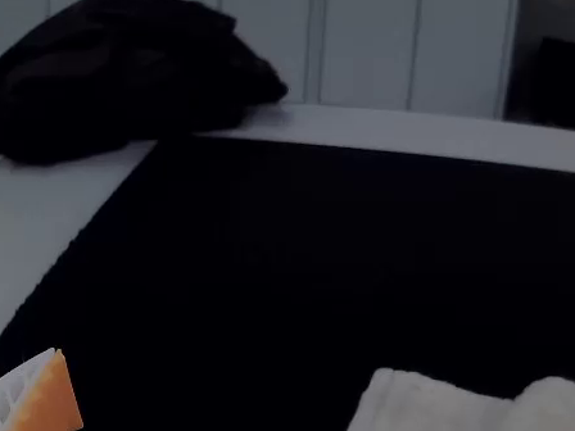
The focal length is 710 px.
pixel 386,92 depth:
349.2 cm.
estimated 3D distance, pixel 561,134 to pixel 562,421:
77.2 cm.
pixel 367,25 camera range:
335.2 cm.
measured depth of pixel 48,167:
83.2 cm.
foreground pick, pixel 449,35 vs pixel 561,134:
Pixel 561,134.
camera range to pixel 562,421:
38.5 cm.
